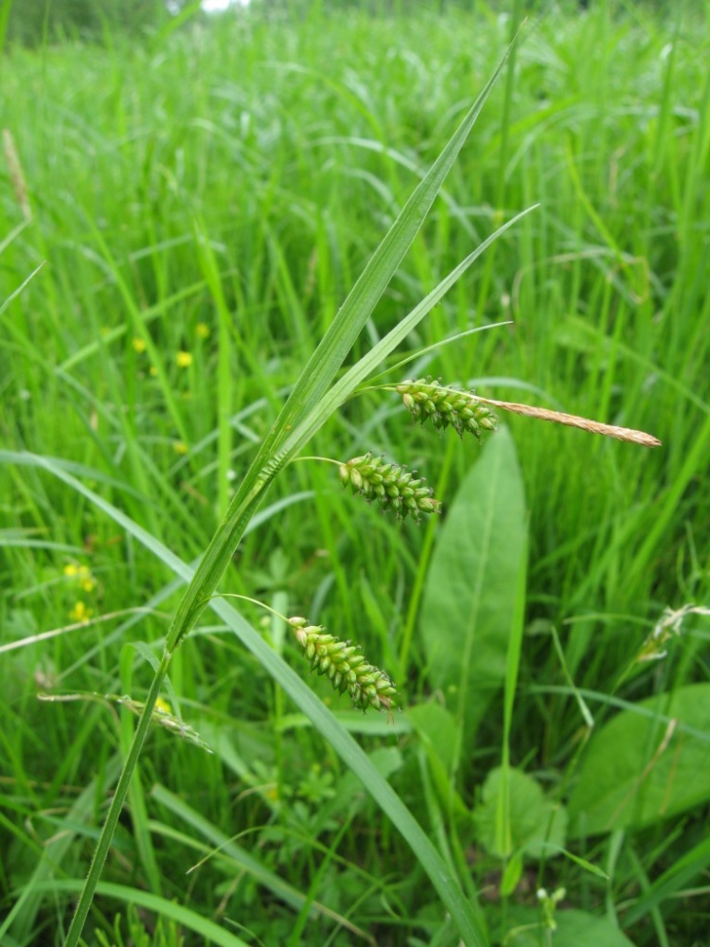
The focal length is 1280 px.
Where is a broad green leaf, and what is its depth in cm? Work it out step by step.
Location: (474, 580)
Edge pixels: (457, 717), (503, 427)
Size in the image = sqrt((503 - 457)**2 + (717 - 427)**2) = 294 px
Real size ~ 10.0 cm
Distance = focal length * real size / size in the image = 1280 * 10.0 / 294 = 43.5 cm
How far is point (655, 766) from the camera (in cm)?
39.0
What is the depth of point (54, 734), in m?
0.39
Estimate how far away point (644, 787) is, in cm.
37.9
